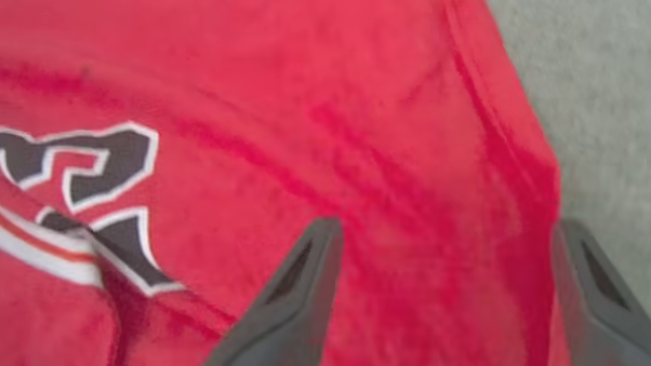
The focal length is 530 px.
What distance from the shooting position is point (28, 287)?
0.208 m

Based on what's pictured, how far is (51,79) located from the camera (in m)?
0.233

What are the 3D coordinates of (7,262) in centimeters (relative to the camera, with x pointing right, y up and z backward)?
(-10.9, -2.7, -21.3)

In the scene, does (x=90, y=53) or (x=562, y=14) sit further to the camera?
(x=90, y=53)

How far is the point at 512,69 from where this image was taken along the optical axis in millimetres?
173

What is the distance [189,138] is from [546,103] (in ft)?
0.417

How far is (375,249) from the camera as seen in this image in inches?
6.90

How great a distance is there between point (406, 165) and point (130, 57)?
0.124m

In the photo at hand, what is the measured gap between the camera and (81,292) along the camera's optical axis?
7.80 inches

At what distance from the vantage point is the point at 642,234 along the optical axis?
0.153m

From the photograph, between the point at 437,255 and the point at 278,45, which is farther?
the point at 278,45

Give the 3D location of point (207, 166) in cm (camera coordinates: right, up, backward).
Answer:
(-4.0, 0.6, -20.0)

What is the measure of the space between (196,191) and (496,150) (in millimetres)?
102

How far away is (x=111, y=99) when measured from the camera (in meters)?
0.222

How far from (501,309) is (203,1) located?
0.540ft

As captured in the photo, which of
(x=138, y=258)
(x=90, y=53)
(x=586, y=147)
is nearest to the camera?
(x=586, y=147)

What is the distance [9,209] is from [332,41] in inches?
5.11

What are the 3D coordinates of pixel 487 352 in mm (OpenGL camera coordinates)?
(48, -51, -160)

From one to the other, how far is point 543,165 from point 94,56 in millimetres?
181

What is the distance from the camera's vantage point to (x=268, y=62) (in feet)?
0.683

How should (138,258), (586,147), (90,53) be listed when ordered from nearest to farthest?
(586,147) < (138,258) < (90,53)

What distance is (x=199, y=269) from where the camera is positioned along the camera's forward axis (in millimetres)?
185

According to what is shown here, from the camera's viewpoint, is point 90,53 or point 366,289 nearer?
point 366,289
